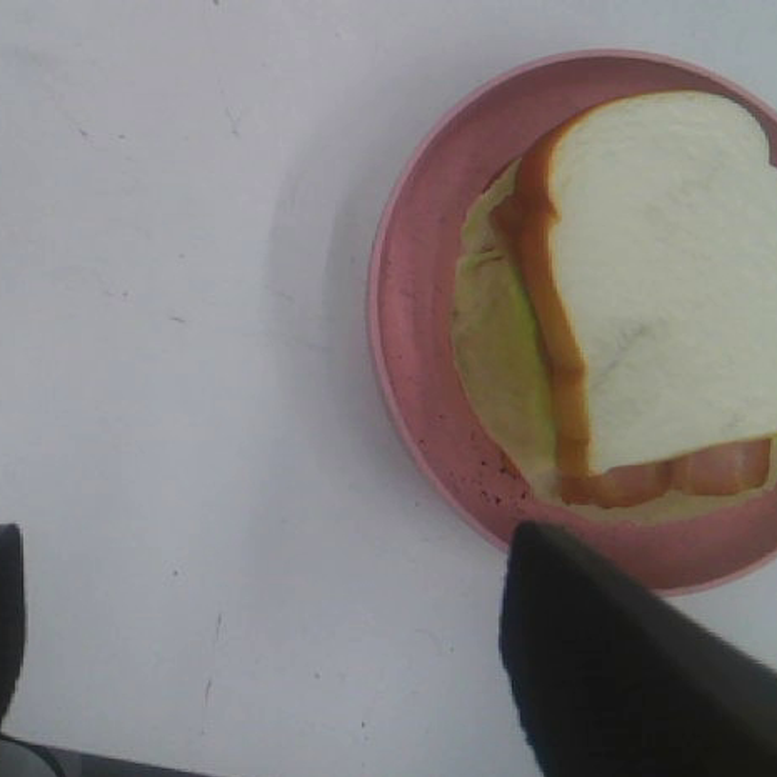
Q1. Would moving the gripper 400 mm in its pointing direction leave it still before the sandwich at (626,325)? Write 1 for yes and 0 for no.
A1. 0

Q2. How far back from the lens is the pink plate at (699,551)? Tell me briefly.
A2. The pink plate at (699,551) sits about 330 mm away.

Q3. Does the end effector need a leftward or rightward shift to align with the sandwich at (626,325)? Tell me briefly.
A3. The sandwich at (626,325)? right.

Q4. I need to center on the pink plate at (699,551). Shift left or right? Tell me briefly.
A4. Should be right.

